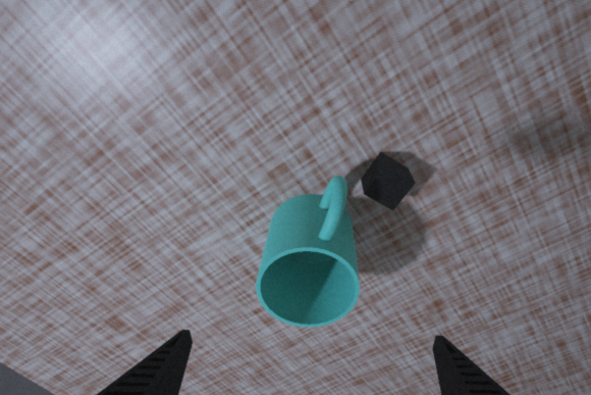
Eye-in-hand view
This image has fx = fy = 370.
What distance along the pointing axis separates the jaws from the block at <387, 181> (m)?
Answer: 0.169 metres along the approach axis.
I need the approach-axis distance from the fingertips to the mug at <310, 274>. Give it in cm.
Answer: I'd say 17.8 centimetres.
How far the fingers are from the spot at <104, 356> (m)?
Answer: It measures 0.399 metres.
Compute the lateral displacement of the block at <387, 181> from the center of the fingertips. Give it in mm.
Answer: For the block at <387, 181>: 49 millimetres to the right.
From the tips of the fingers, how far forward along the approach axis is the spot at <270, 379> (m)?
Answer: Approximately 0.194 metres.
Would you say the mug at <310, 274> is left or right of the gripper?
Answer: Confirmed: left.
